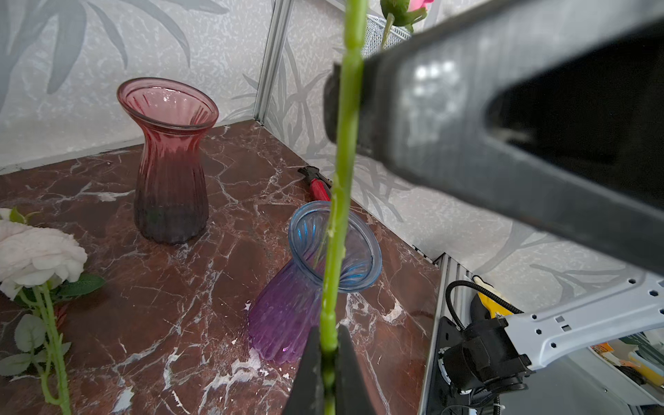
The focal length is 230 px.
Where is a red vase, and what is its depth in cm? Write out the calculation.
Pixel: (170, 172)
Opposite edges: (164, 79), (187, 240)
Size in the image = sqrt((187 - 164)**2 + (240 - 79)**2) = 163 px
Actual size ~ 22.2 cm
Distance from the camera = focal length * actual size / size in the image = 230 * 22.2 / 163 = 31.3 cm
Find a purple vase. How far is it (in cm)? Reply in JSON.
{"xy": [284, 315], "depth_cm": 27.6}
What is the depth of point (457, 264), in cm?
68.1
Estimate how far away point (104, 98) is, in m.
0.433
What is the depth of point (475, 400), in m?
0.407
